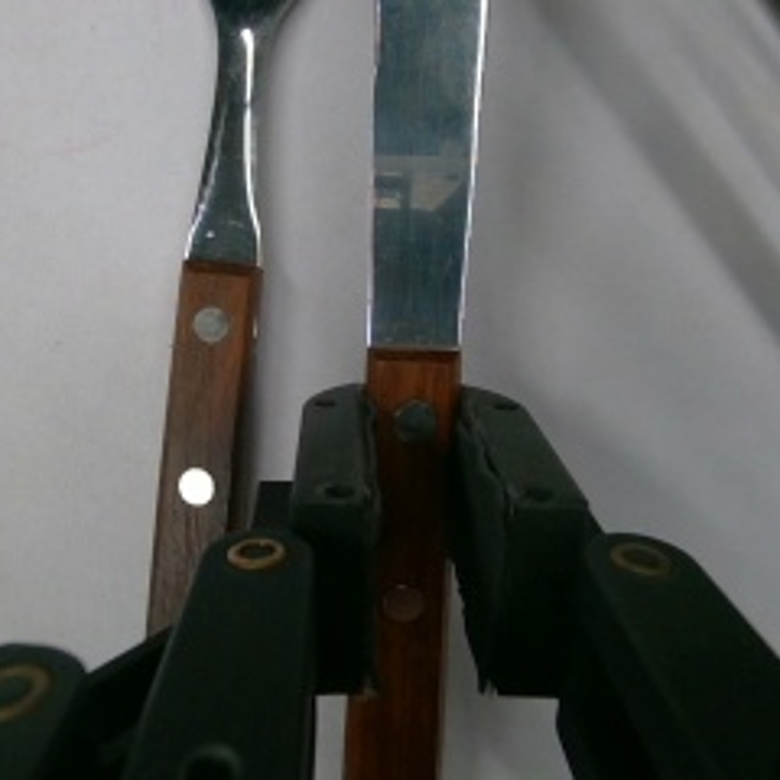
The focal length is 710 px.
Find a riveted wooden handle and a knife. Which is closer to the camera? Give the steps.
Riveted wooden handle: pixel (219, 284), depth ≈ 11.4 cm
Knife: pixel (430, 121), depth ≈ 8.3 cm
Compare the depths: 8.3 < 11.4
Closer to the camera: knife
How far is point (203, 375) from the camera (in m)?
0.11
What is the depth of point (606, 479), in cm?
12.2
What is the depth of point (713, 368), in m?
0.12
